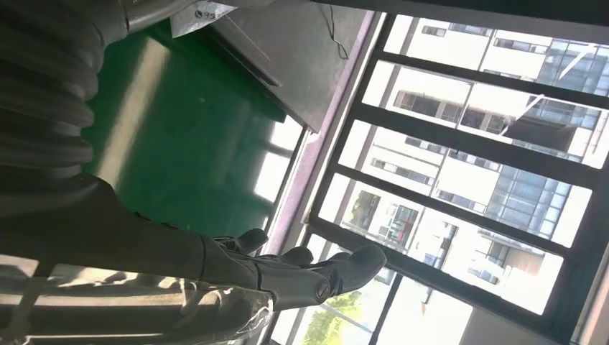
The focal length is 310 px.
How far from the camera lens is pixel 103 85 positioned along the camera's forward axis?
347mm

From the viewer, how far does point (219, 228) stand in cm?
63.8
